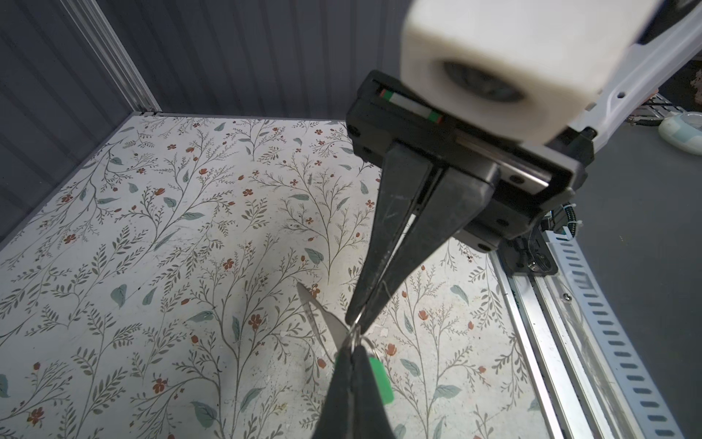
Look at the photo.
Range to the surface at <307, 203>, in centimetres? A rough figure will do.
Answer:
around 41 centimetres
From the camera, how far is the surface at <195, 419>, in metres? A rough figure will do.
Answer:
around 0.25 metres
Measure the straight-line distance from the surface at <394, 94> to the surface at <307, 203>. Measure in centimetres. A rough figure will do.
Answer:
around 31 centimetres
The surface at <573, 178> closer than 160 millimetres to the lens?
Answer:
yes
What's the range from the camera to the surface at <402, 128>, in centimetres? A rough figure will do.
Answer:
around 11 centimetres
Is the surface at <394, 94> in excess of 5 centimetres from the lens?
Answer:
yes
